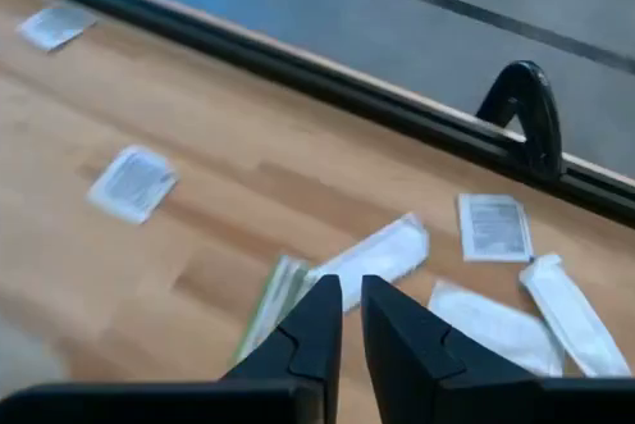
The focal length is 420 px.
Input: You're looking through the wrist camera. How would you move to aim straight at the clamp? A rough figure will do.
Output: Right: 14 cm, up: 3 cm.
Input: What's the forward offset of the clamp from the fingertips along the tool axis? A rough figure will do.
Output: 22 cm.
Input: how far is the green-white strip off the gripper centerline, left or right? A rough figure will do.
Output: Left: 4 cm.
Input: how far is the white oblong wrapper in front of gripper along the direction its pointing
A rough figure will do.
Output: 16 cm.
